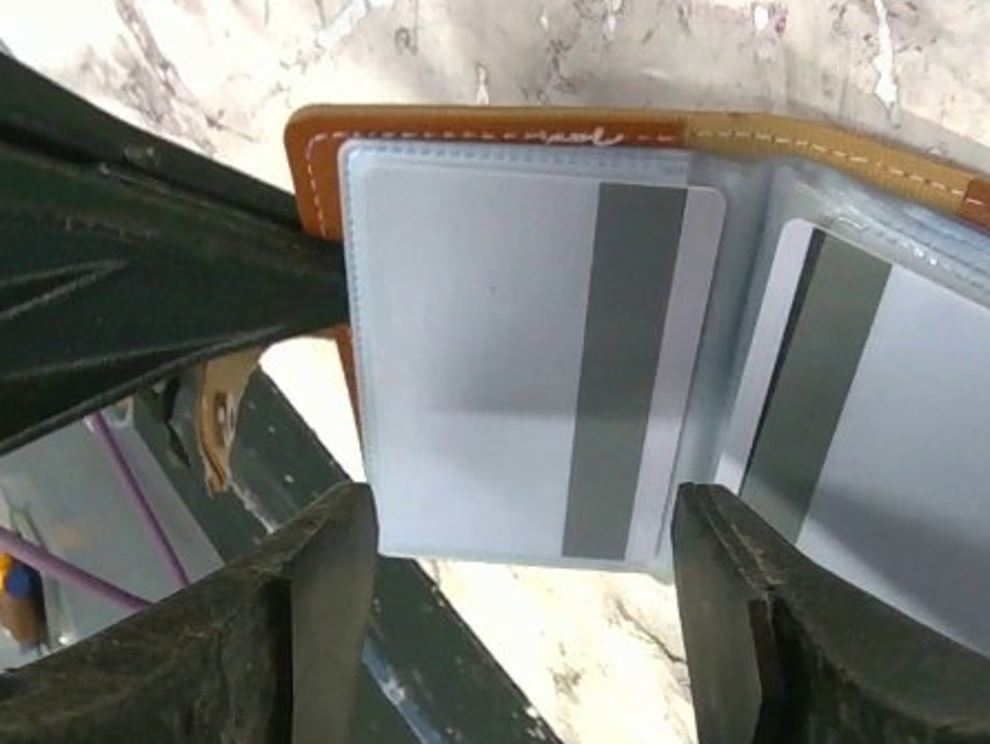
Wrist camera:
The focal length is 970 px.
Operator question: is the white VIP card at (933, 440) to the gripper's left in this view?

no

